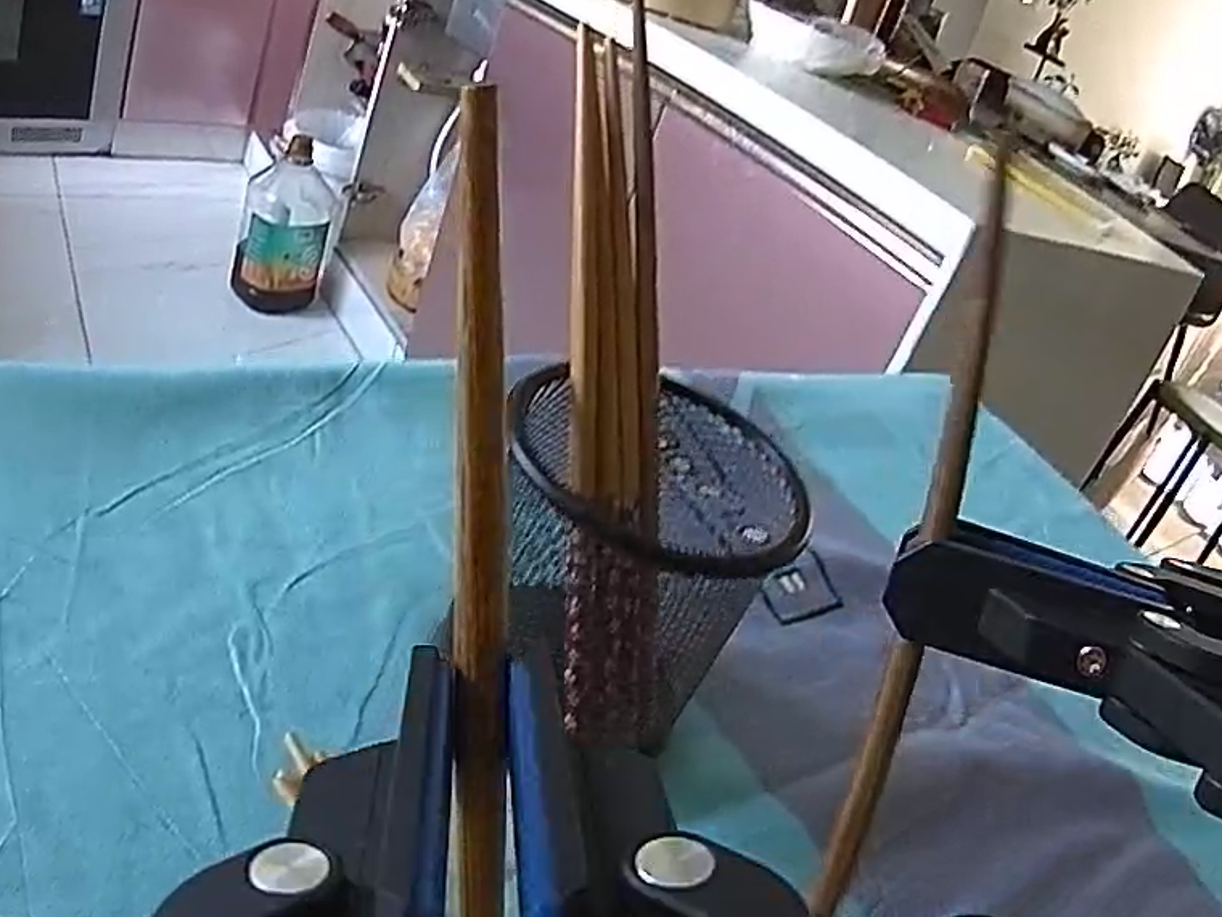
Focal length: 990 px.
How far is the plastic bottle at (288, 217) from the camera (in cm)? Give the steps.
Real size ~ 34.6 cm
Edge pixels: (271, 313), (303, 136)
Apparent size = sqrt((303 - 271)**2 + (313 - 136)**2) = 180 px
Depth = focal length * real size / apparent size = 990 * 34.6 / 180 = 190.3 cm
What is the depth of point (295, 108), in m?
2.107
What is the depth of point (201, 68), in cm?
226.8
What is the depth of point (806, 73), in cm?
109.8
